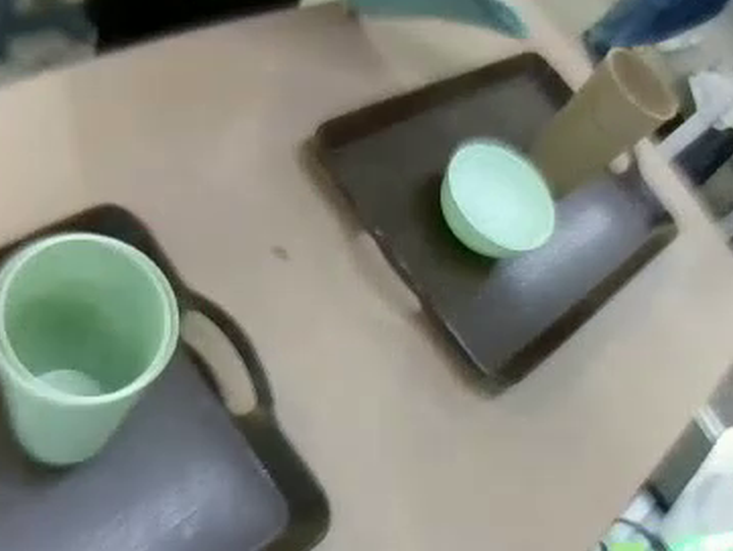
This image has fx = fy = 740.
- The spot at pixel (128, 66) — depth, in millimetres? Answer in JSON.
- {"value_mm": 598}
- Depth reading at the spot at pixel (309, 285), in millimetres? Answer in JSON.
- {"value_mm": 578}
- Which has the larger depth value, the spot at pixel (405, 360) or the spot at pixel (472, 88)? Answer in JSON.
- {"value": "spot at pixel (472, 88)"}
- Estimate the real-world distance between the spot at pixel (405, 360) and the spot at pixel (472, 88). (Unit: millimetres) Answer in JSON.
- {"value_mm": 337}
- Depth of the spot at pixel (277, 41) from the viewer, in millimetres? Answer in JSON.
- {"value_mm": 687}
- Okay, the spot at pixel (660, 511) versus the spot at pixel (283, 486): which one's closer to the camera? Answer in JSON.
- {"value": "spot at pixel (283, 486)"}
